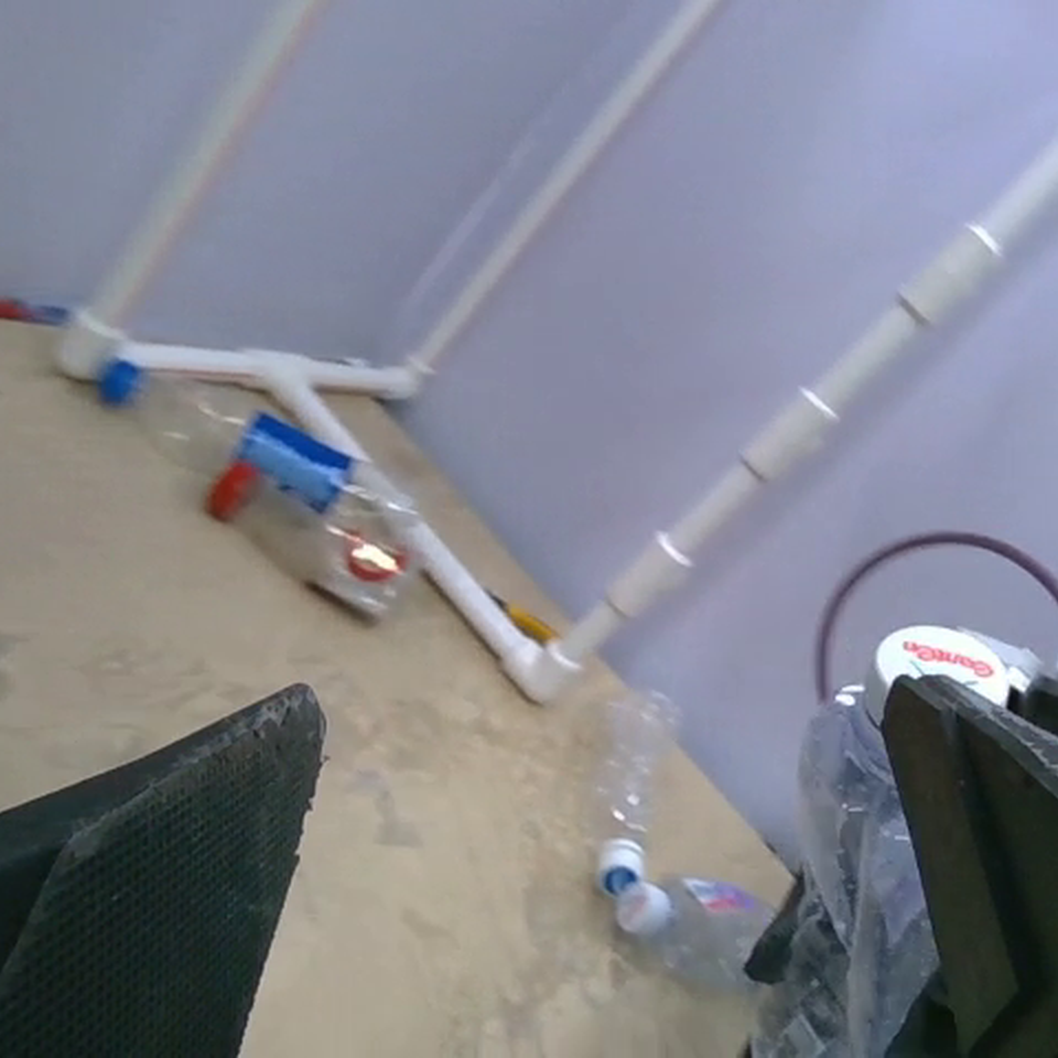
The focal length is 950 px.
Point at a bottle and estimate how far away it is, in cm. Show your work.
Pixel: (699, 920)
Endpoints: (677, 976), (701, 879)
Apparent size = √((701 − 677)² + (976 − 879)²) = 100 px
Physical size ≈ 6.4 cm
Depth = focal length × physical size / apparent size = 950 × 6.4 / 100 = 60.8 cm
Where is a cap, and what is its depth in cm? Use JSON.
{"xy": [640, 902], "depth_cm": 61.2}
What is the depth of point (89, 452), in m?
0.614
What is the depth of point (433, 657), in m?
0.711
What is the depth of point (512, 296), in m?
0.974
